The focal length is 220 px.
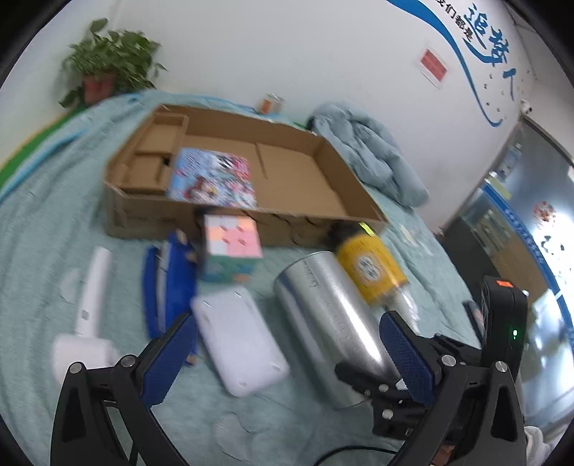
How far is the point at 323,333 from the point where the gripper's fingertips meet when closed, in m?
0.109

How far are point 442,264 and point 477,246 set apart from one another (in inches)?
90.50

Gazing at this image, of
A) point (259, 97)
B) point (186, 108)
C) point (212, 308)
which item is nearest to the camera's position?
point (212, 308)

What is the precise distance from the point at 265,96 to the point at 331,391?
3.801 ft

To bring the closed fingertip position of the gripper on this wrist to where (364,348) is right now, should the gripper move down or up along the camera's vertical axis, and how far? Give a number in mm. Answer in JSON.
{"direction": "down", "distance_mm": 68}

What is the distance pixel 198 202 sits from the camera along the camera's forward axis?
262 millimetres

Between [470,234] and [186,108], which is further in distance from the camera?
[470,234]

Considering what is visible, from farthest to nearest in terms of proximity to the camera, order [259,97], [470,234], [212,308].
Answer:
[470,234] → [259,97] → [212,308]

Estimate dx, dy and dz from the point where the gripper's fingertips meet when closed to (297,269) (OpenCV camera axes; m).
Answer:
(0.013, -0.010, 0.116)

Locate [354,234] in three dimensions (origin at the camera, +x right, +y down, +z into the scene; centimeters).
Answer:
(10.8, -2.0, 34.0)

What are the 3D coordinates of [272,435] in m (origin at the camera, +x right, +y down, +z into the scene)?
(-0.015, 0.208, 0.179)

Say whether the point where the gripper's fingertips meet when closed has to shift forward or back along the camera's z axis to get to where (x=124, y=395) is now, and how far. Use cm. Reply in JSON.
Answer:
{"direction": "back", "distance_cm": 8.7}

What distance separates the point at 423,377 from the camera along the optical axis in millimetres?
60

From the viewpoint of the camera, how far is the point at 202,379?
7.78 inches

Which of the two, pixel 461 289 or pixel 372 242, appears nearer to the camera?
pixel 372 242

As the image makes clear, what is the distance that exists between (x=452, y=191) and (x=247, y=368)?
269.3cm

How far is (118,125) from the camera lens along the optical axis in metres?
0.447

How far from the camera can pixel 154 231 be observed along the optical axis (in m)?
0.276

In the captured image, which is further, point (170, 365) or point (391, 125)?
point (391, 125)

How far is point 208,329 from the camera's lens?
0.722ft

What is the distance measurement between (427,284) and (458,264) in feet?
8.393

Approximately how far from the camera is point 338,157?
59.2 cm

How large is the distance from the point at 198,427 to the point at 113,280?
8.12 inches

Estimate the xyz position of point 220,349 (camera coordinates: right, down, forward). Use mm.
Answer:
(-70, 109, 210)

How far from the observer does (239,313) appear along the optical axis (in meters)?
0.245

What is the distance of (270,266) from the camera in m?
0.346

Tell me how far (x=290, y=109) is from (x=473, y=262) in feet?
8.804
